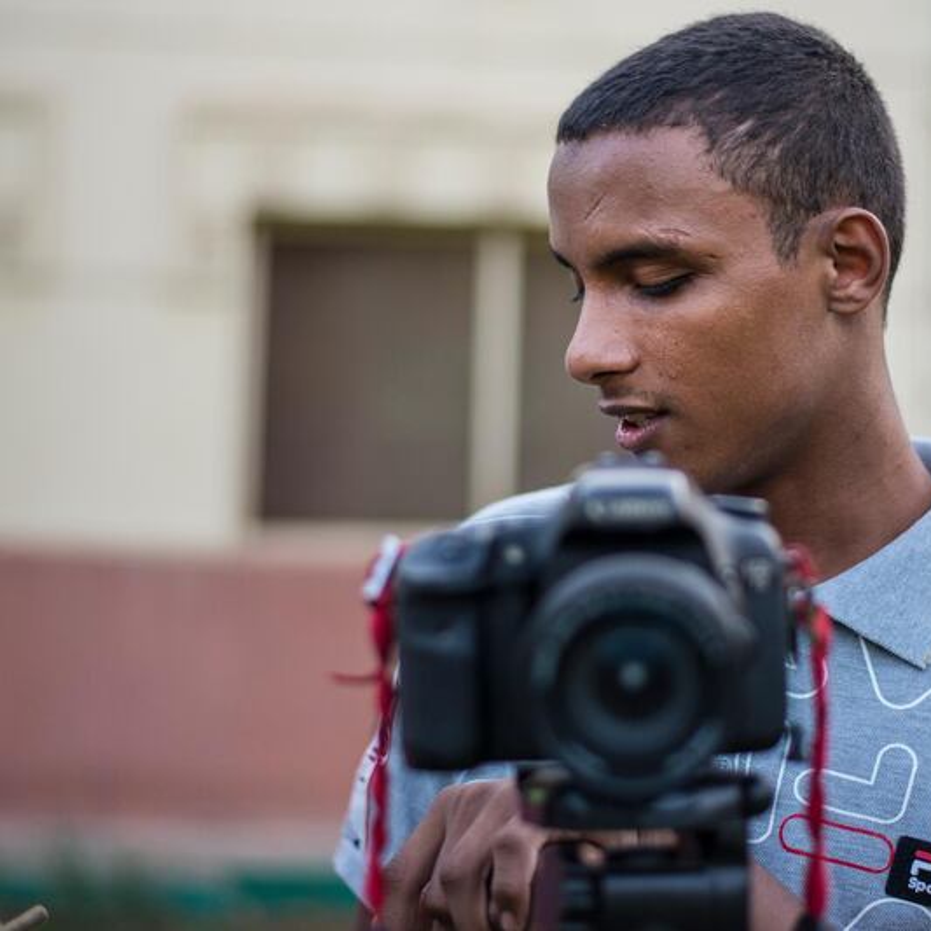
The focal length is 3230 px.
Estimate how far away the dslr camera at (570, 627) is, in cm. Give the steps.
Opposite edges: (396, 627), (794, 627)
Physical span ≈ 12.8 cm
Span in the image = 794 - 396 = 398 px
Depth = focal length * physical span / span in the image = 3230 * 12.8 / 398 = 103.9 cm
